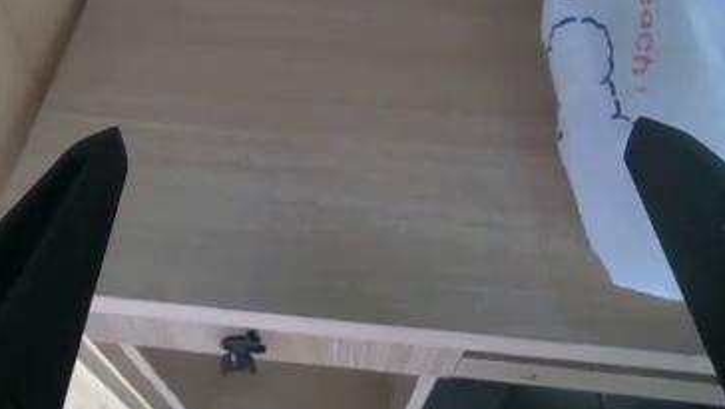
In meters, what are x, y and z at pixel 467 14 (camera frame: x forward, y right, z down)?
(0.519, 0.081, -0.150)

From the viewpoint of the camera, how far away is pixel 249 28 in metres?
0.495

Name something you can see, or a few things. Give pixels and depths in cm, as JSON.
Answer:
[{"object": "shopping bag", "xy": [632, 64], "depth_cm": 37.5}]

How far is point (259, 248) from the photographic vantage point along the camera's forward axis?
0.403 metres

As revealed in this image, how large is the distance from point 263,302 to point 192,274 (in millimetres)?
47

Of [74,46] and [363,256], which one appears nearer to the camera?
[363,256]

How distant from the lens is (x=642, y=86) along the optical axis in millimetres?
369

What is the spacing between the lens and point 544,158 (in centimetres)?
45.4

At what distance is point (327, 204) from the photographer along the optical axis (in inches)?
16.63

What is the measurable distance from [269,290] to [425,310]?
9.2 centimetres

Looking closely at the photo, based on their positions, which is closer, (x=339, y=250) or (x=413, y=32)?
(x=339, y=250)

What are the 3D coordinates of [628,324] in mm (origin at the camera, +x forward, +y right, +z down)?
(398, 153, 69)

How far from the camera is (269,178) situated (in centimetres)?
42.9

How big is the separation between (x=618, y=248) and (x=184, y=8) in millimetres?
356

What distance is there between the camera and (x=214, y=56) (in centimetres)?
47.8

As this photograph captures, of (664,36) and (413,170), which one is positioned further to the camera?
(413,170)

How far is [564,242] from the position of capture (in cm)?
42.3

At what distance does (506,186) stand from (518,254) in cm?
4.9
